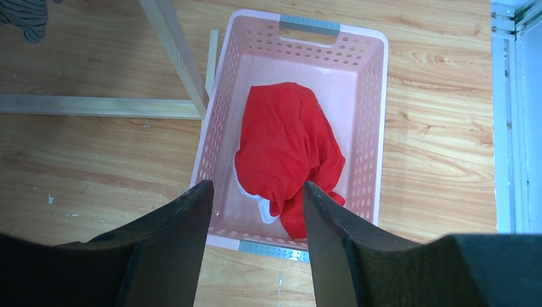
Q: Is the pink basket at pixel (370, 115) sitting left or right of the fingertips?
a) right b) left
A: a
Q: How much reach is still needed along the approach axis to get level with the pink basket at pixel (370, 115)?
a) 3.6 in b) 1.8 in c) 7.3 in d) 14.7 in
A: c
